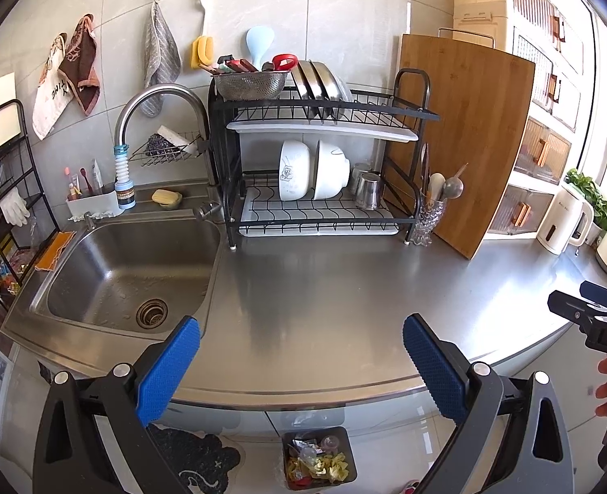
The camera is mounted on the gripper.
### Determine whether the spot at <238, 51> is positioned at a distance of less than 1000 millimeters from the camera. Write 1 for yes and 0 for no.
1

### Depth-wise, the spot at <400, 354> or the spot at <110, 164>: which comes first?
spot at <400, 354>

### Assess if the spot at <252, 331> is at a larger distance from the camera than the spot at <382, 86>. Write 1 for yes and 0 for no.
0

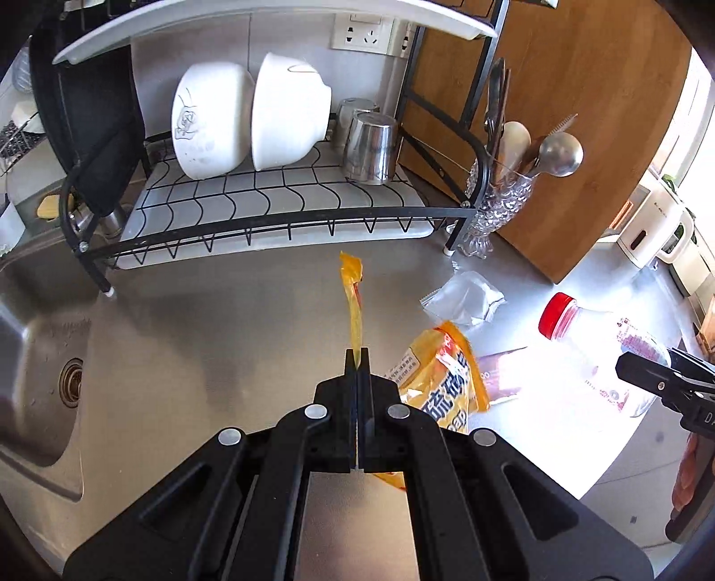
### Determine whether the spot at <164, 450> is positioned at a distance of less than 320 millimeters from the camera. Write 1 for yes and 0 for no.
1

### Depth-wise, the spot at <332, 369> or the spot at <454, 423>: which comes first?
spot at <454, 423>

### Assess if the spot at <369, 298> is at a larger distance from the camera than the spot at <459, 490>. Write 1 for yes and 0 for no.
1

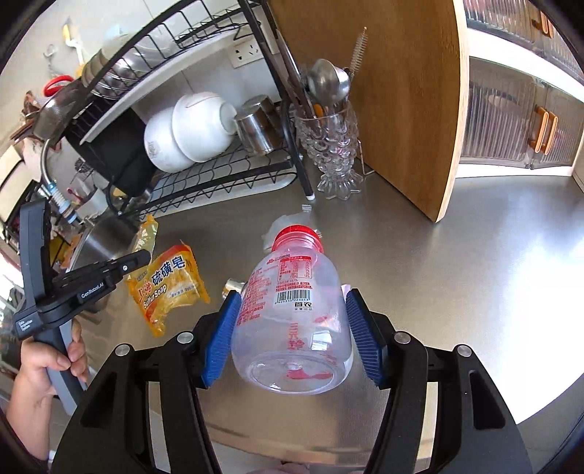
### Determine whether the spot at <375, 422> is positioned at a distance of less than 240 millimeters from the camera. Write 1 for yes and 0 for no.
1

### Depth-wise, the spot at <113, 146> or the spot at <402, 88>: which comes first?
spot at <402, 88>

### Assess if the spot at <142, 200> is at a larger distance from the camera than the spot at <188, 202>. Write 1 for yes and 0 for no.
1

